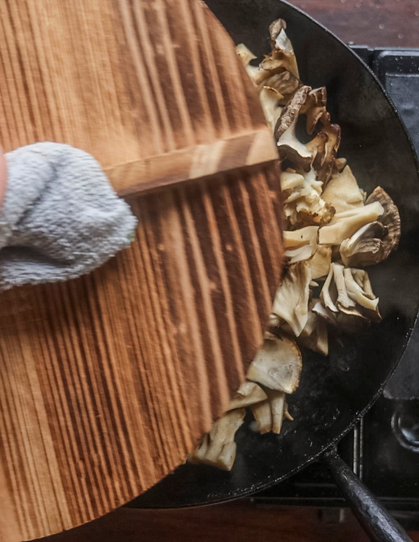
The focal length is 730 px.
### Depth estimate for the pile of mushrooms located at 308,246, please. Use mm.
approx. 405 mm

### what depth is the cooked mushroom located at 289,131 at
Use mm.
approx. 398 mm

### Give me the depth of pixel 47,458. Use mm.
approx. 329 mm

